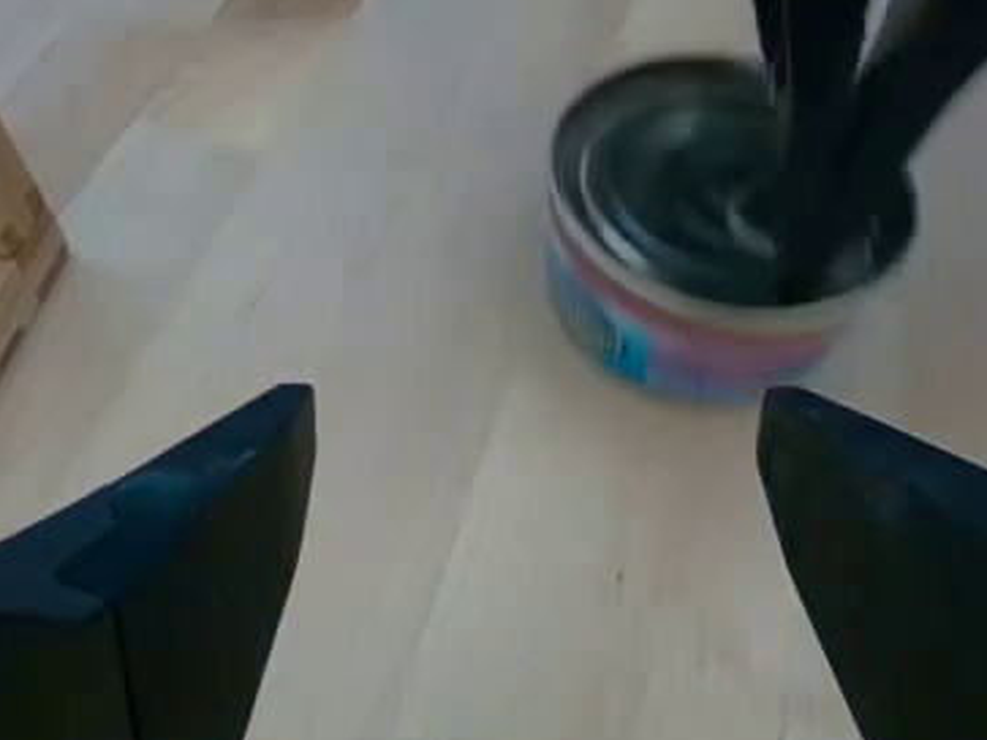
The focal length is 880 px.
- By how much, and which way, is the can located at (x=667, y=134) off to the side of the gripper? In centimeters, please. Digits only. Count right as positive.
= 4.5
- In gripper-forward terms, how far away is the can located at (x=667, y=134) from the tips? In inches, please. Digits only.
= 4.5
